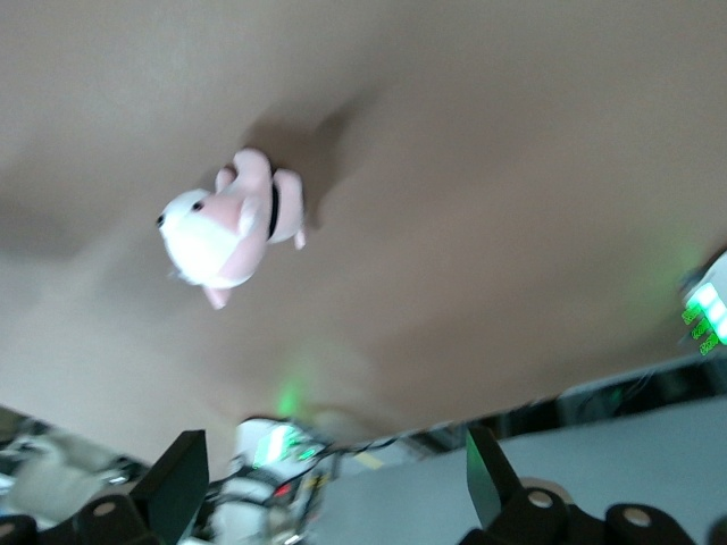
1. Before approaching the pink toy, how far must I move horizontally and vertically to be lined up? [cm]
left by 13.7 centimetres; up by 6.6 centimetres
2. Along the gripper's pointing direction, how far is the fingertip plane from the pink toy? [cm]
29.6 centimetres
